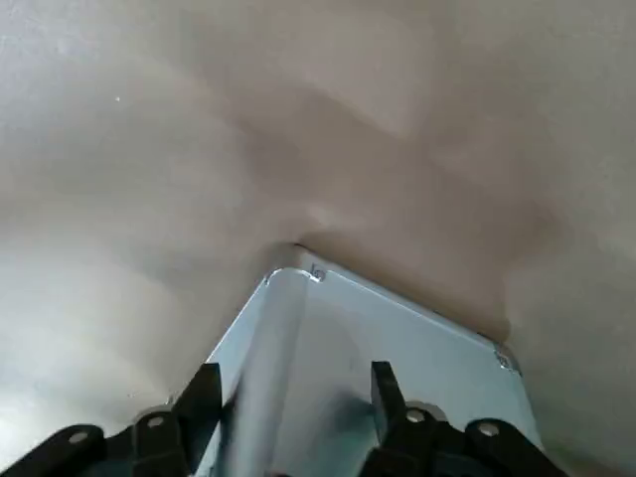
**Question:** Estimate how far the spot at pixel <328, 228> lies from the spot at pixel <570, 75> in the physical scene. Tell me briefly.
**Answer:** It comes to 11.6 cm.

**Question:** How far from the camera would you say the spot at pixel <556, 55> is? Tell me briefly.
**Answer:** Approximately 13.3 cm.

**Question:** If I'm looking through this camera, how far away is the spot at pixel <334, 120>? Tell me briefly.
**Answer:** Its depth is about 15.8 cm.

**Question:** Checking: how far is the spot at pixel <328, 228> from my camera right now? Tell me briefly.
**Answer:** I'd estimate 19.4 cm.

